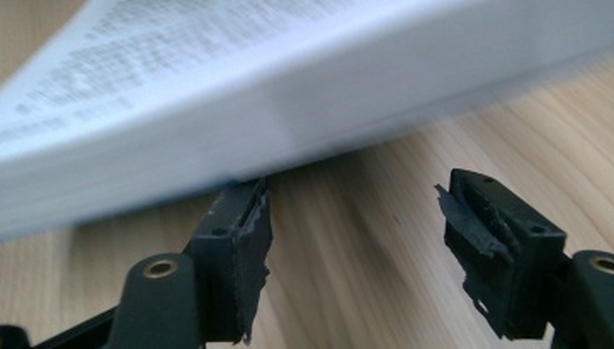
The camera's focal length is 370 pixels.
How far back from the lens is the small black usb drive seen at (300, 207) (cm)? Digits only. No small black usb drive visible.
